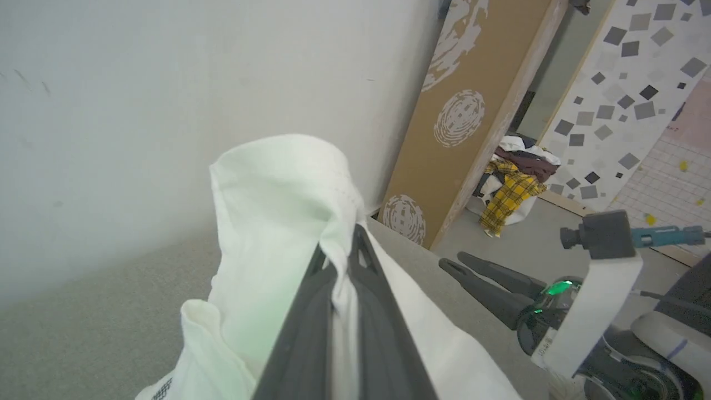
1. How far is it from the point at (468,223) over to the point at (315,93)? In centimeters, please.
About 97.0 centimeters.
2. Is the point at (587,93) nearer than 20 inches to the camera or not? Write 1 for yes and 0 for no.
0
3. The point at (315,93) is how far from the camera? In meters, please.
Approximately 0.592 meters.
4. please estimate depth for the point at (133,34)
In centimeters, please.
Depth: 32.7 centimeters.
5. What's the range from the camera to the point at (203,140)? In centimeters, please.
Roughly 46.4 centimeters.
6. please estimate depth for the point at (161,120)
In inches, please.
It's roughly 15.8 inches from the lens.
